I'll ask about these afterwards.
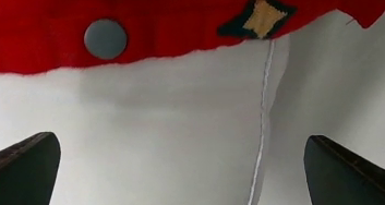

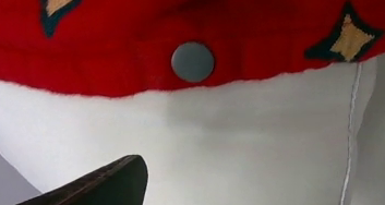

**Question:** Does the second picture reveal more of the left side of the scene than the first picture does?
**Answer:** yes

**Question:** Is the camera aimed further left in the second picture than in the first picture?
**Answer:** yes

